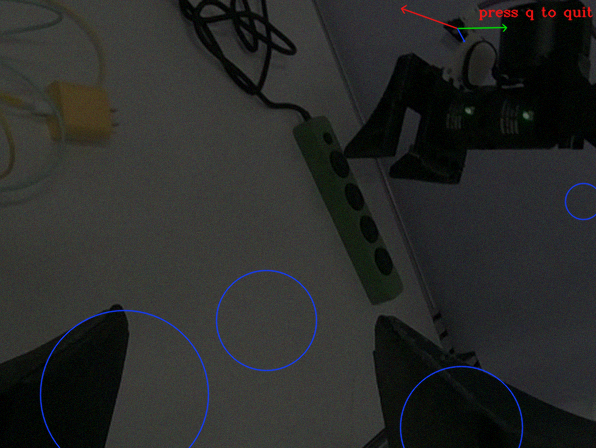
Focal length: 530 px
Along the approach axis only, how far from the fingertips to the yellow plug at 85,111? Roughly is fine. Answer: 280 mm
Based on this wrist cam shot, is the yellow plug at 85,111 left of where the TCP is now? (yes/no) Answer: Yes
